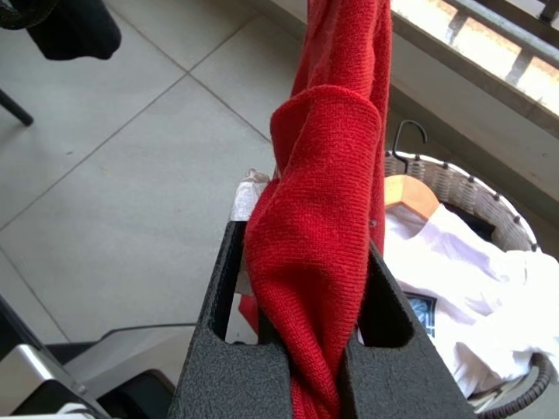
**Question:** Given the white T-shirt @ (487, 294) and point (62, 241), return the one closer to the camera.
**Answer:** The white T-shirt @ (487, 294).

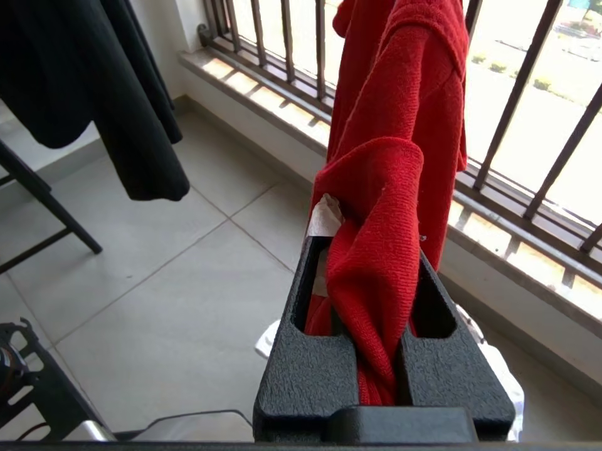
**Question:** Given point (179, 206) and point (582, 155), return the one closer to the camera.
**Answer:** Point (582, 155).

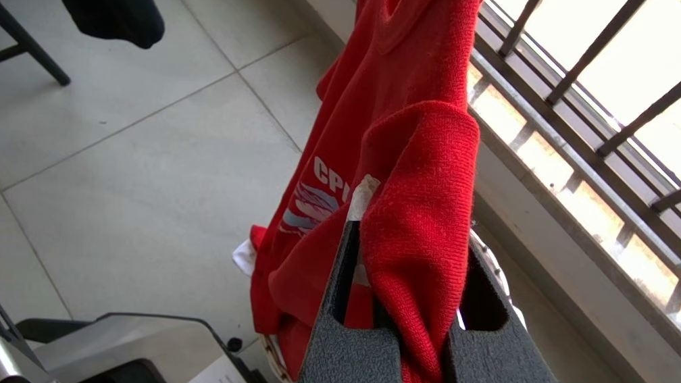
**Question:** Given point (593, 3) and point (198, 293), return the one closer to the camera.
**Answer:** Point (593, 3).

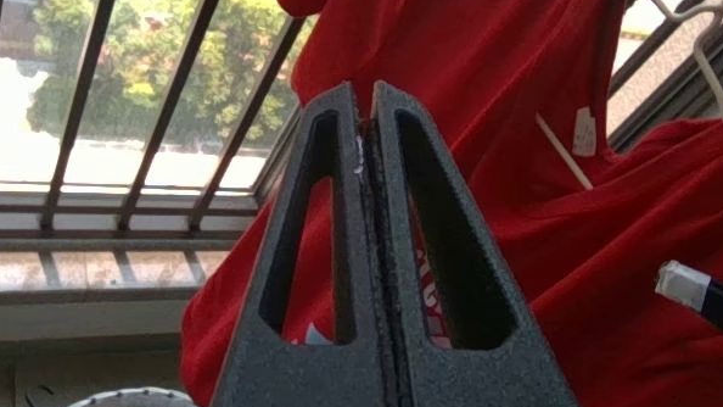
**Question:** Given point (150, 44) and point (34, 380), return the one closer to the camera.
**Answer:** Point (150, 44).

